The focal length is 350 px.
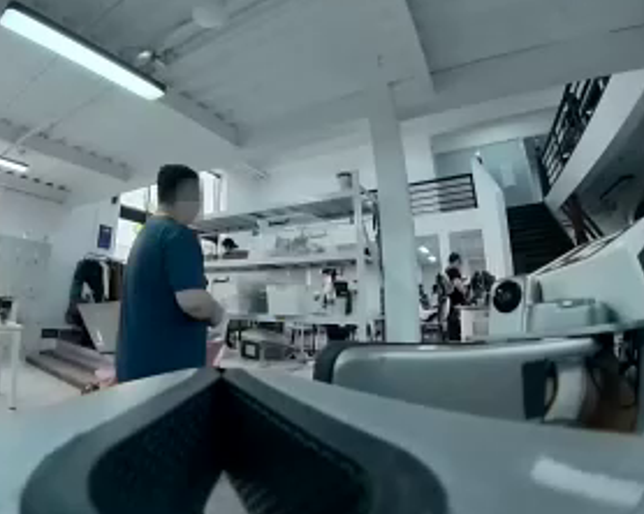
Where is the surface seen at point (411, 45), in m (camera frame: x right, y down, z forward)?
(0.656, -1.351, 2.106)

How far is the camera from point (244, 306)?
2.443 metres

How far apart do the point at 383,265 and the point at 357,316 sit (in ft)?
1.764

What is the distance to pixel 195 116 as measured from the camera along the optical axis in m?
2.792

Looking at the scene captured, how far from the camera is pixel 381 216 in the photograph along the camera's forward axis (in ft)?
9.084

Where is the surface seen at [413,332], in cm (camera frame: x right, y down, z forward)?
(65.4, 53.5, 259.4)

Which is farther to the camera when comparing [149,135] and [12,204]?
[12,204]

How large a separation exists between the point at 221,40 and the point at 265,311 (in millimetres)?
1973

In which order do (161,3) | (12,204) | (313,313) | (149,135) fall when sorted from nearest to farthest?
(161,3), (313,313), (149,135), (12,204)

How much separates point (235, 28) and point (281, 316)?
197.9cm

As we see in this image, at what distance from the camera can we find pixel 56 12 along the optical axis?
4.692ft

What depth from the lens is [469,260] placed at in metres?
7.810

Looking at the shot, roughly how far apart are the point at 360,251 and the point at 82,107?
2830mm

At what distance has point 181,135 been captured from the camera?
3.357 metres

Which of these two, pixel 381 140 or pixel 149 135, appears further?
pixel 149 135

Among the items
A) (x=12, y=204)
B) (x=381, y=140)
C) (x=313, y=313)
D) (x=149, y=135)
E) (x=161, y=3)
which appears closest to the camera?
(x=161, y=3)

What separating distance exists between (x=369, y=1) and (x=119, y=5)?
1.579 metres

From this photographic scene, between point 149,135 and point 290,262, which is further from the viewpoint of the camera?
point 149,135

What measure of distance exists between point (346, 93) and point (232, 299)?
1.995m

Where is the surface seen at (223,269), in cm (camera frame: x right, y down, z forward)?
(-76.6, 11.4, 271.3)

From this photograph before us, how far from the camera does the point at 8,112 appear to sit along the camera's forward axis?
2363 millimetres

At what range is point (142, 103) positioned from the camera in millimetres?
2656

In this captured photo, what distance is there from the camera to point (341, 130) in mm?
3146
